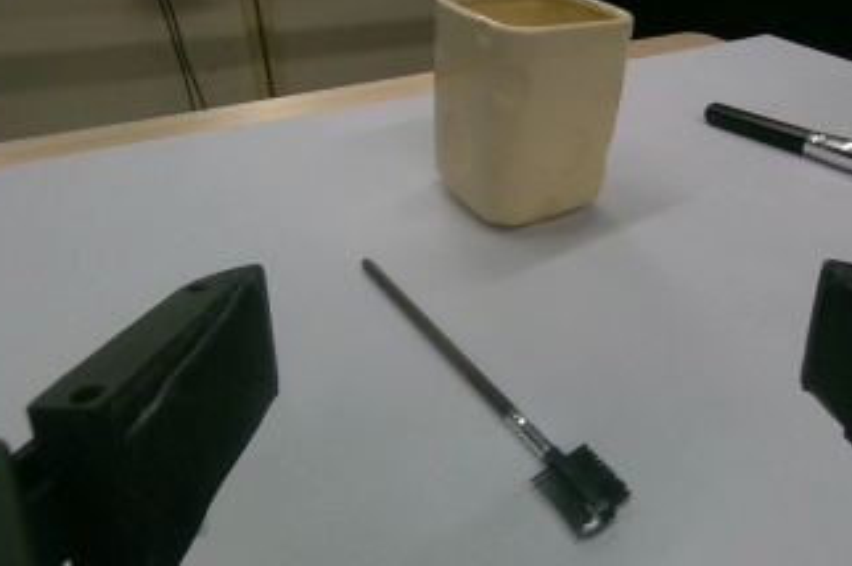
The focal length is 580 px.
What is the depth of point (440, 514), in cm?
18.4
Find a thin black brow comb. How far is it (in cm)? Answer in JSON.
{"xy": [583, 485], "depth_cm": 18.9}
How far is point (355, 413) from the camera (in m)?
0.214
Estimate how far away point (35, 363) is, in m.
0.227
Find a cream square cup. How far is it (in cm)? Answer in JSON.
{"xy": [525, 104], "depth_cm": 26.7}
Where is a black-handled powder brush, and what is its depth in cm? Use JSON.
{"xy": [829, 149], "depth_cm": 39.6}
